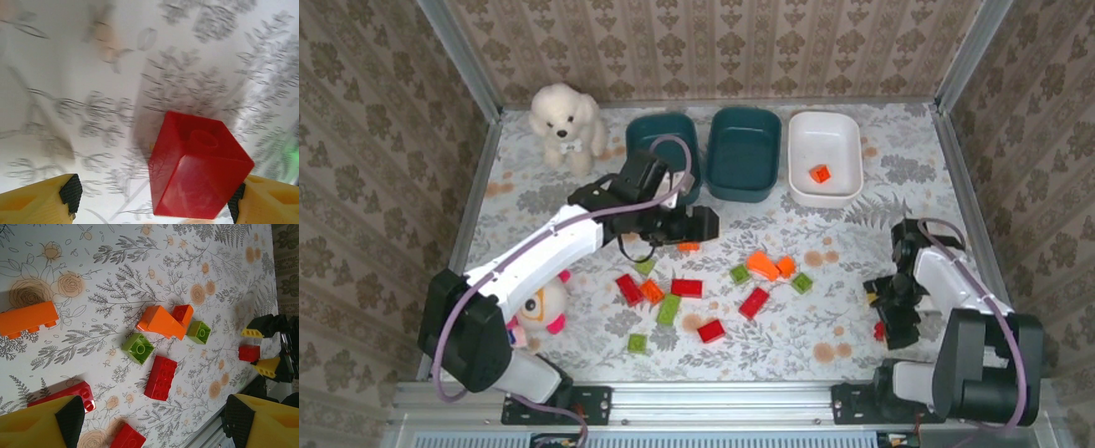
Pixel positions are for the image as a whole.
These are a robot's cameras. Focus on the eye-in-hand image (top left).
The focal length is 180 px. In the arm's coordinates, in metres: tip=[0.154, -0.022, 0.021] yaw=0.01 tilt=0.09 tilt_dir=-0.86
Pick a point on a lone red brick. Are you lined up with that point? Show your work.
Lone red brick: at (201, 170)
Going straight down, the gripper lands at: (153, 181)
Error right in the picture ≈ 0.018 m
Error up in the picture ≈ 0.021 m
Picture right, in the arm's axes = (cos(yaw), sin(yaw)) = (cos(0.01), sin(0.01)) = (1.000, 0.010)
Picture up, in the arm's axes = (-sin(yaw), cos(yaw)) = (-0.010, 1.000)
Move = error right · picture right + error up · picture up = 0.018 · (1.000, 0.010) + 0.021 · (-0.010, 1.000) = (0.018, 0.021) m
New position = tip + move = (0.154, -0.022) + (0.018, 0.021) = (0.172, -0.001) m
Distance to move = √(0.018² + 0.021²) = 0.028 m
Lined up (within 0.02 m)? 0.028 ≥ 0.02, so no
